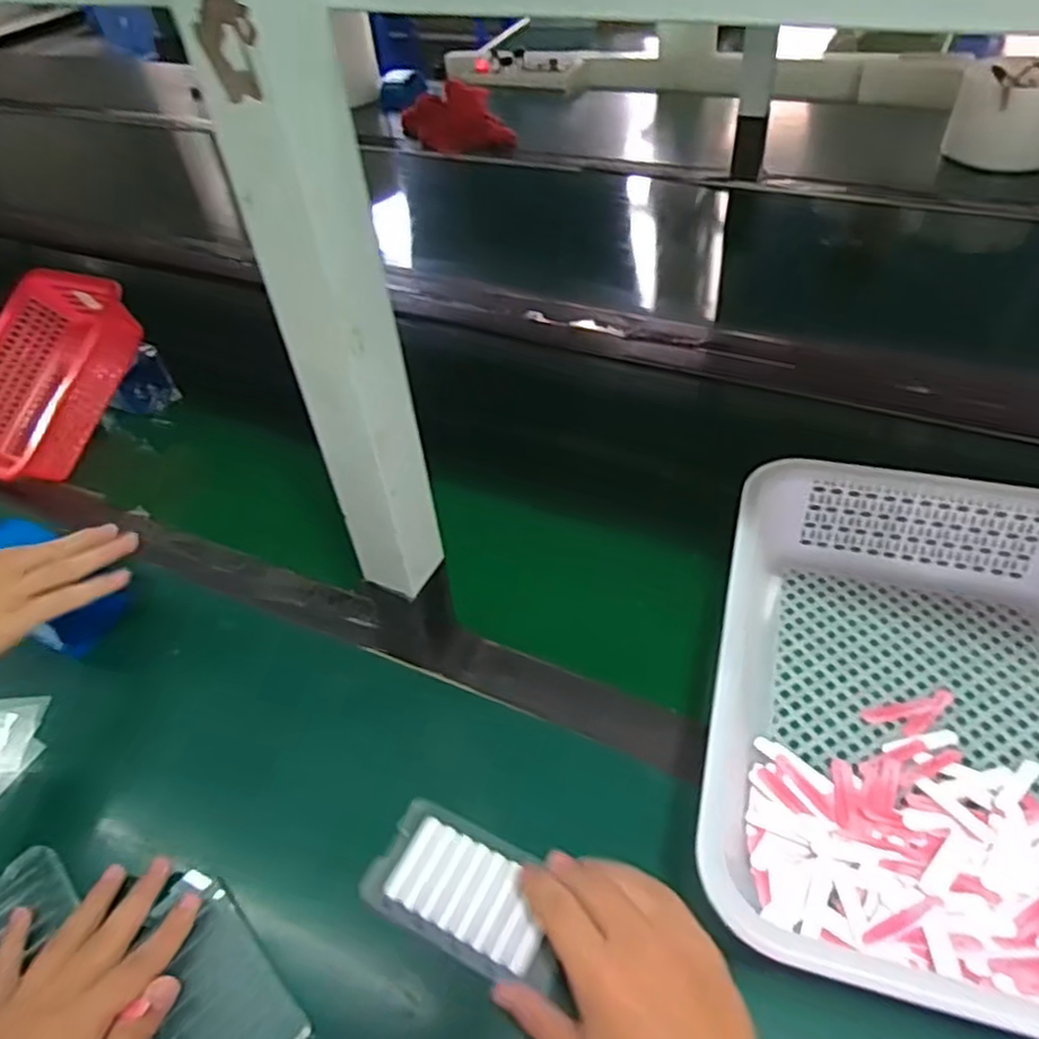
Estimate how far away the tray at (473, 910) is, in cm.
44.2
